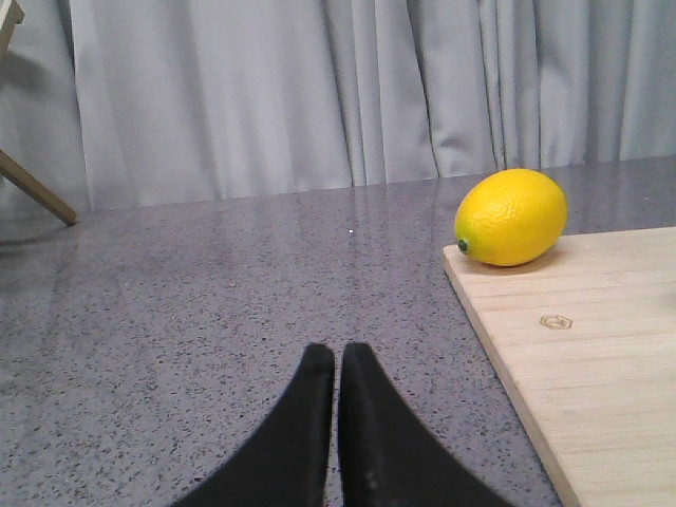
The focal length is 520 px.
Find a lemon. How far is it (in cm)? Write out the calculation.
Location: (512, 217)
Edges: (455, 217), (567, 217)
Apparent size = 567 - 455 = 112 px
Physical size ≈ 7.6 cm
Depth = focal length · physical size / apparent size = 520 · 7.6 / 112 = 35.3 cm
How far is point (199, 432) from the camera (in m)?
0.269
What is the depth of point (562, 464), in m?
0.204
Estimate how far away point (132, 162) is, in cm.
71.7
